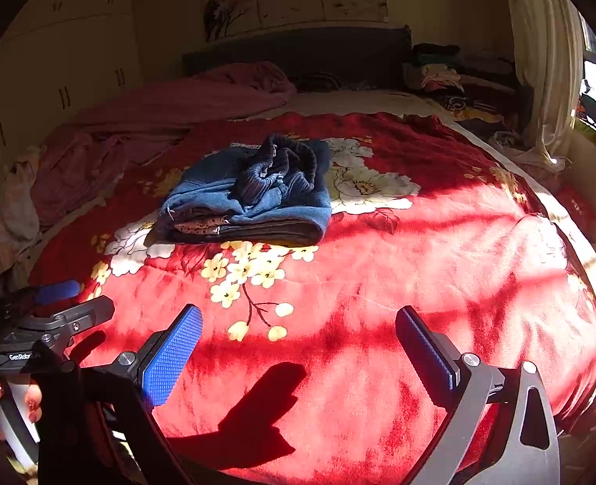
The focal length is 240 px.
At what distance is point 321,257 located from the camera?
209mm

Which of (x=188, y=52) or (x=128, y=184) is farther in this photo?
(x=188, y=52)

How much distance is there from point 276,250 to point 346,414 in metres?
0.15

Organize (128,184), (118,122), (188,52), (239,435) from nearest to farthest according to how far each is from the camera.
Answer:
(239,435)
(128,184)
(118,122)
(188,52)

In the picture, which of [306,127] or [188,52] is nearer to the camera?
[306,127]

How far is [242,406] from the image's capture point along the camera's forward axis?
12.9 cm

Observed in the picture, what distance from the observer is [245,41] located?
1.62m

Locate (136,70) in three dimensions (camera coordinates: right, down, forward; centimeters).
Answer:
(-188.1, -199.3, 179.2)

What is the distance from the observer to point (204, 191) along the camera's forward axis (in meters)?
0.23

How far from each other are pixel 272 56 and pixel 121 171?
1.84 m

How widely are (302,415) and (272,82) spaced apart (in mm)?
1300

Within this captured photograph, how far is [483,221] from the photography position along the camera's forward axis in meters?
0.22

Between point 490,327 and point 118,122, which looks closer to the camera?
point 490,327

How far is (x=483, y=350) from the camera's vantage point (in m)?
0.12

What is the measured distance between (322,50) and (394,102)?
110.4 centimetres

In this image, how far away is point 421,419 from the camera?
0.341 ft

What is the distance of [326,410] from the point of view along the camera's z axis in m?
0.12

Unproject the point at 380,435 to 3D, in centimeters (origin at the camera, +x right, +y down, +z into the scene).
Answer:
(5.0, 11.7, 10.5)

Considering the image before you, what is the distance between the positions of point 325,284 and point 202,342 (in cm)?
10.7

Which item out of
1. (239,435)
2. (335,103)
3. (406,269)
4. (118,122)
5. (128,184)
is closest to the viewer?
(239,435)

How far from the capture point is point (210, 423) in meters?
0.12

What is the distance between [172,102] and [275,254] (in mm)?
762

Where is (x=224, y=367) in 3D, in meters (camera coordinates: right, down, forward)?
(-0.051, 0.088, 0.148)
